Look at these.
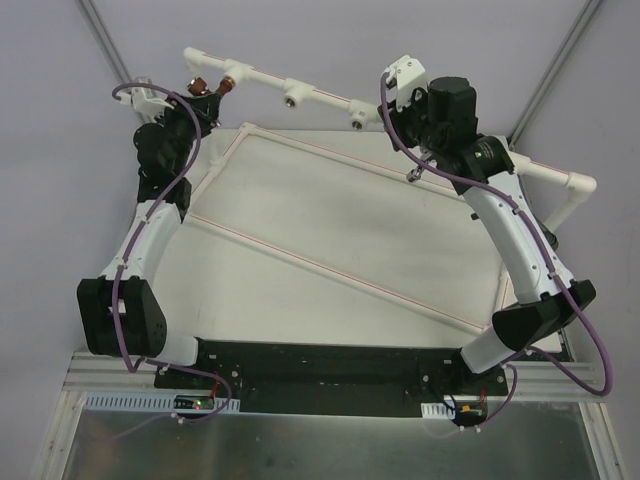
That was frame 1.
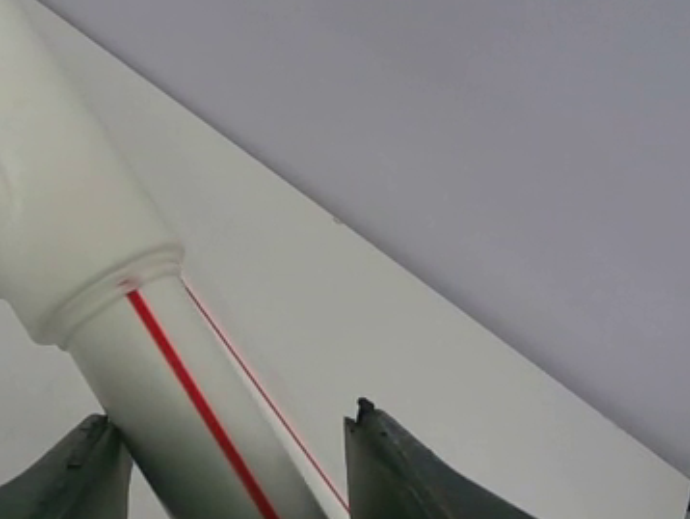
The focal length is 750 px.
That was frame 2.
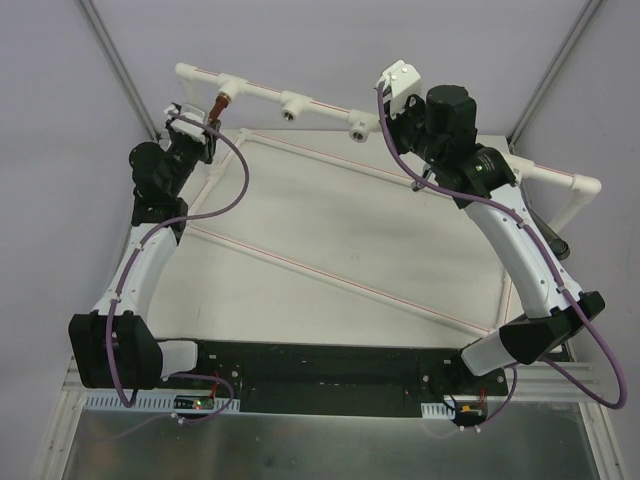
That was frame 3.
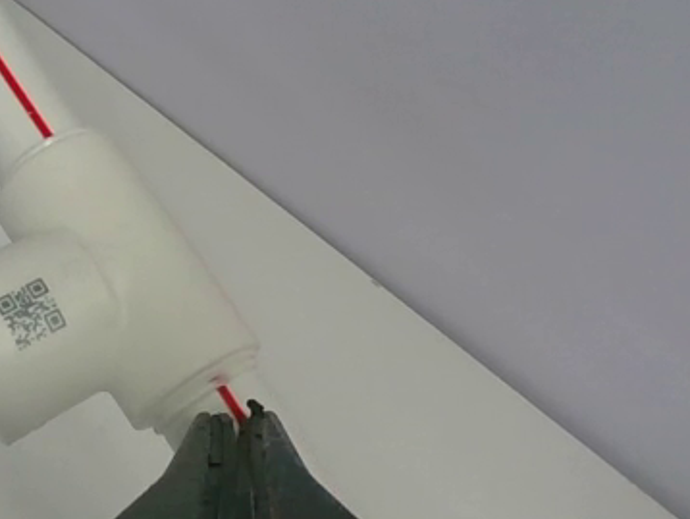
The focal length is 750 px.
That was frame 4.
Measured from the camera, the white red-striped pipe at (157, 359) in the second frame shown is 12.4 cm away.
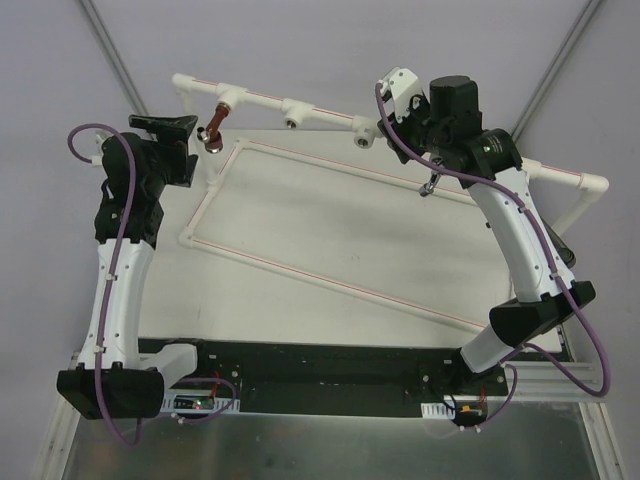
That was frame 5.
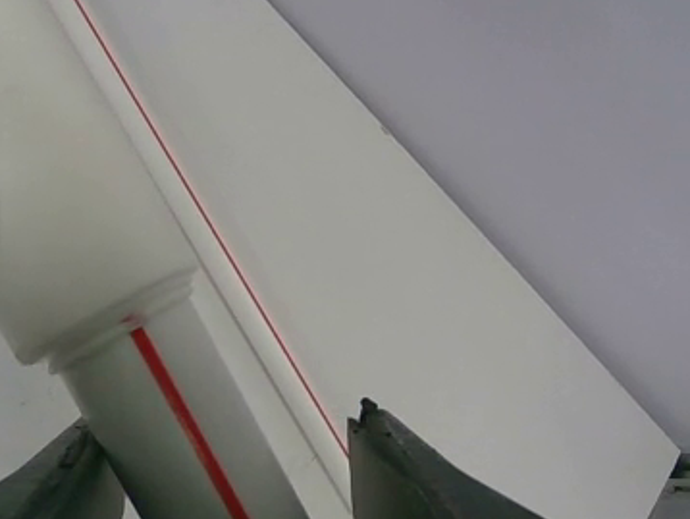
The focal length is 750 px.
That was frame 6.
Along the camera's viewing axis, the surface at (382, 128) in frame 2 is 56.5 cm out.
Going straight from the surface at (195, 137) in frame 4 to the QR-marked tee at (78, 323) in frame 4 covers 56.1 cm.
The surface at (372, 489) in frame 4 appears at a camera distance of 57.9 cm.
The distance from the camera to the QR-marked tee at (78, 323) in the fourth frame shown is 13.3 cm.
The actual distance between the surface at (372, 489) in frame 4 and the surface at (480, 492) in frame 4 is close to 9.8 cm.
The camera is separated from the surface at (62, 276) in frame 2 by 12.1 cm.
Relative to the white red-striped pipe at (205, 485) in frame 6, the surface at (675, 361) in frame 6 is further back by 53.8 cm.
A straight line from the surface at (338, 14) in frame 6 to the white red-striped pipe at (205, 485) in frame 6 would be 53.1 cm long.
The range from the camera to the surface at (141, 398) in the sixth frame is 11.2 cm.
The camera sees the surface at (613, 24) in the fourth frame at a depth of 46.1 cm.
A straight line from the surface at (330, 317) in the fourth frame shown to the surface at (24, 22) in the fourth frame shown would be 37.6 cm long.
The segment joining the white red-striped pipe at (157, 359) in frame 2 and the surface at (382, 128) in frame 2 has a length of 45.8 cm.
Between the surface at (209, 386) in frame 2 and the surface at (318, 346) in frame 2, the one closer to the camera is the surface at (209, 386) in frame 2.
